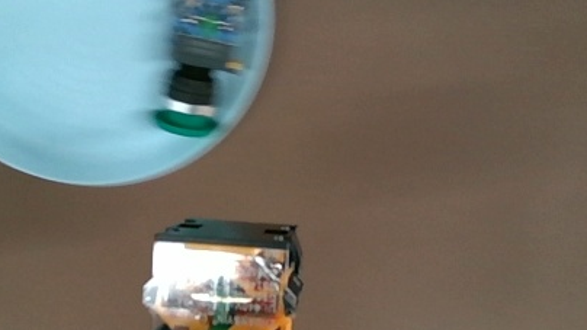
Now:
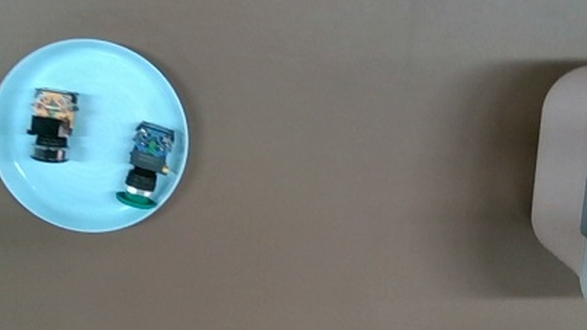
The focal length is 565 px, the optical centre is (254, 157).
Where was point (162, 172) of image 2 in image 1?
[227, 69]
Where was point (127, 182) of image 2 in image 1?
[166, 93]
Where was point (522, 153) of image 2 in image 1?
out of view
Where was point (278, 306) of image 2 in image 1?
[401, 251]
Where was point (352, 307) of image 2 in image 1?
[503, 239]
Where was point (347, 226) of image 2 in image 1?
[508, 124]
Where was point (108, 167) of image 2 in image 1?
[126, 70]
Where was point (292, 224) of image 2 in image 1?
[428, 131]
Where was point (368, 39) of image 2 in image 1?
out of view
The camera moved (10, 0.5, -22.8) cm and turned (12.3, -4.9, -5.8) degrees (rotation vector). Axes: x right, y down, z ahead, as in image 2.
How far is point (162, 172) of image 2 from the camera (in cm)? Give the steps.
In image 1: (227, 69)
Lens distortion: small
Without the rotation = (227, 69) rotated by (-12.3, 4.9, 5.8) degrees = (278, 191)
Parallax in x = 278 - 162 = 116 px
Pixels from centre = 278 - 254 = 24 px
Depth = (focal length · move right - pixels from centre · move ahead) / parallax = (565 · 10 - 24 · (-22.8)) / 116 = (5650 - (-547.2)) / 116 = 6197.2 / 116 = 53.4 cm
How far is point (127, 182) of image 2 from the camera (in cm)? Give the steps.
In image 1: (166, 93)
Lens distortion: small
Without the rotation = (166, 93) rotated by (-12.3, 4.9, 5.8) degrees = (216, 209)
Parallax in x = 216 - 127 = 89 px
Pixels from centre = 216 - 254 = -38 px
Depth = (focal length · move right - pixels from centre · move ahead) / parallax = (565 · 10 - (-38) · (-22.8)) / 89 = (5650 - 866.4) / 89 = 4783.6 / 89 = 53.7 cm
